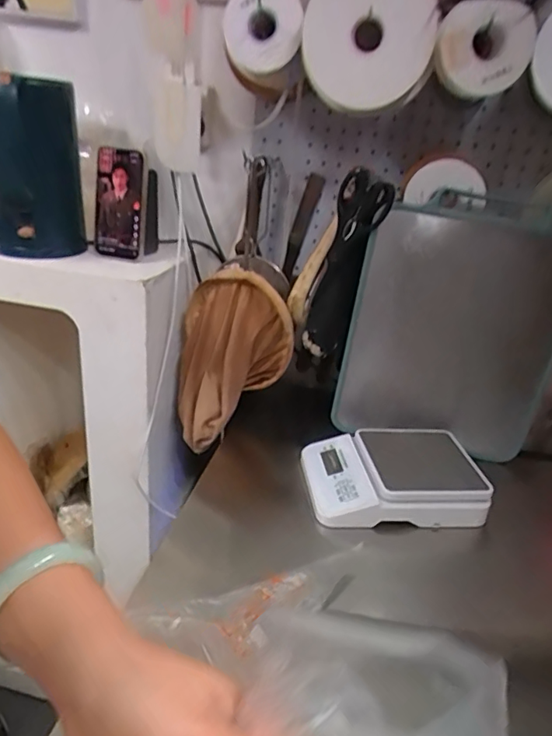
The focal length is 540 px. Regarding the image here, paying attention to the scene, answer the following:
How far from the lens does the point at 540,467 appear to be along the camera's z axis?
2.779 feet

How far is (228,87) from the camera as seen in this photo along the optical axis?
2.958 feet

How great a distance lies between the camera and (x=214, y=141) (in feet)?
3.107

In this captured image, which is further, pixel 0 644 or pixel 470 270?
pixel 470 270

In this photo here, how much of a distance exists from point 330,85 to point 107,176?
0.365 m

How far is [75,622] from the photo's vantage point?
9.67 inches

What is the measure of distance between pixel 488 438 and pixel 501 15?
1.882 feet

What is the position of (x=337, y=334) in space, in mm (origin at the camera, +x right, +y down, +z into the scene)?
(92, -50, 808)

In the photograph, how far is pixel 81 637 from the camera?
239 millimetres

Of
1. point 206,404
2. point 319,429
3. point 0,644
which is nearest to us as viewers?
point 0,644

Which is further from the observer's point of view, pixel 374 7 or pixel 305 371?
pixel 305 371

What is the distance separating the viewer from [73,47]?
3.102 feet

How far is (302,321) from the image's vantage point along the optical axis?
2.714ft

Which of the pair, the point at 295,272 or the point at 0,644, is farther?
the point at 295,272

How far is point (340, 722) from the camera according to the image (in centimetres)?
22.0

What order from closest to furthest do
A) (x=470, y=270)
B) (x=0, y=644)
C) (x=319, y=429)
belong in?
(x=0, y=644) → (x=470, y=270) → (x=319, y=429)

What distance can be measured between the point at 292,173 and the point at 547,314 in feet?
1.522

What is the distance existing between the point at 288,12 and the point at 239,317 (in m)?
0.416

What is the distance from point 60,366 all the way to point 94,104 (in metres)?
0.484

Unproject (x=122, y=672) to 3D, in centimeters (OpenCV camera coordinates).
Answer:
(-6.3, 12.4, 22.2)

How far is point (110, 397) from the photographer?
0.861 metres

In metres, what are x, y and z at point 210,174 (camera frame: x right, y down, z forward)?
(-0.117, -0.344, 0.969)

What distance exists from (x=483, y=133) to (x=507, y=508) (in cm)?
62.9
